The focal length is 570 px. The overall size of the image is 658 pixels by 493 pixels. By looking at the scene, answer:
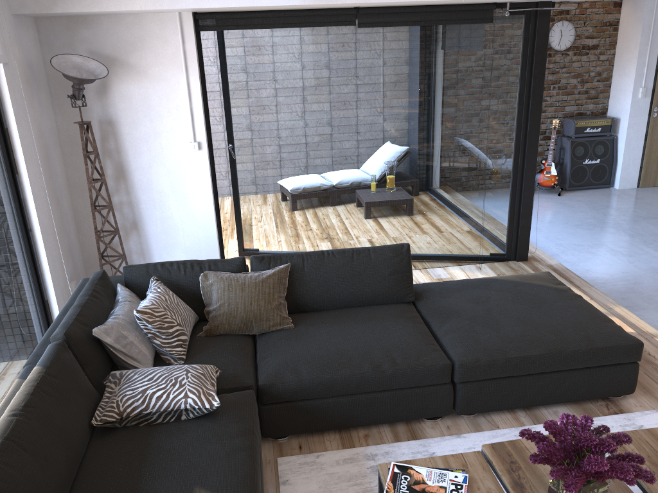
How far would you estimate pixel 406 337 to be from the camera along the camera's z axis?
298 centimetres

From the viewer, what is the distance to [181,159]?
13.4 feet

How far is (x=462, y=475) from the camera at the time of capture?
2.04 metres

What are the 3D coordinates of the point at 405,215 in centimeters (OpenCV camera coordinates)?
(67, -35, 495)

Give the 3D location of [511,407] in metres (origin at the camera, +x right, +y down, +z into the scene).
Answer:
(0.93, 0.78, 2.92)

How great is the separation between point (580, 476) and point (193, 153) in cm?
324

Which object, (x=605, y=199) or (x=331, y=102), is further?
(x=605, y=199)

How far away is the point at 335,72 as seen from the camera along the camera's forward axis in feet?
15.1

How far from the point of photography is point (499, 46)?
436 cm

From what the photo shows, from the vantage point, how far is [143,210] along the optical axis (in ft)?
13.7

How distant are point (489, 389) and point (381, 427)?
576 mm

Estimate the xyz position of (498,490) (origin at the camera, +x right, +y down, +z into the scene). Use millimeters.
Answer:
(591, 820, 1988)

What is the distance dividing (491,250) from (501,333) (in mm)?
2070

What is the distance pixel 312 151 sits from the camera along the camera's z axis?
4.87 metres

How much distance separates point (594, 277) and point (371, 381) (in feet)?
10.3

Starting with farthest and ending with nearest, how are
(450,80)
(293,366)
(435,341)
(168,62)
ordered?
(450,80)
(168,62)
(435,341)
(293,366)

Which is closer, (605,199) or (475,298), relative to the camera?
(475,298)

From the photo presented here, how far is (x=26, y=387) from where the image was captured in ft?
6.94

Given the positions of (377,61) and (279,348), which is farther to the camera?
(377,61)

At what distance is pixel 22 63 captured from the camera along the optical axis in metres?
3.39

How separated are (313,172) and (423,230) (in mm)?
1083

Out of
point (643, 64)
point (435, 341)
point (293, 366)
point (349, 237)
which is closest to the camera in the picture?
point (293, 366)

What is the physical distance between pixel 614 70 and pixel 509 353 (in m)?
6.29
